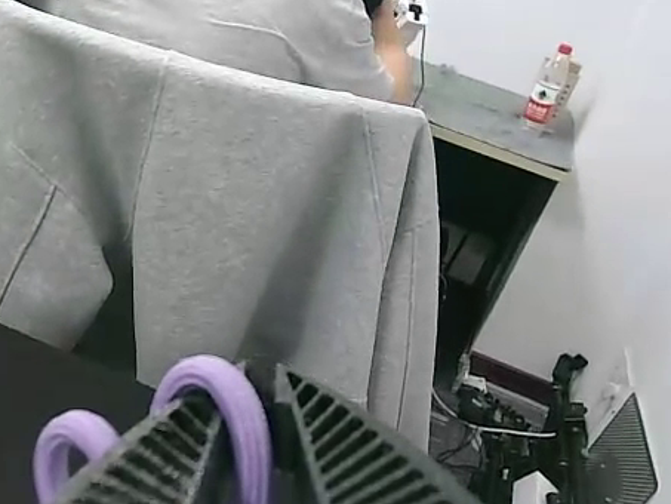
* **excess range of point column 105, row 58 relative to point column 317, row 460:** 0.49 metres
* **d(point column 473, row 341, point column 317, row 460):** 1.99 metres
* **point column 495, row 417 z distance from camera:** 1.80 metres
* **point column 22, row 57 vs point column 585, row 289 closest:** Point column 22, row 57
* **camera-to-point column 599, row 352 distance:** 1.73 metres
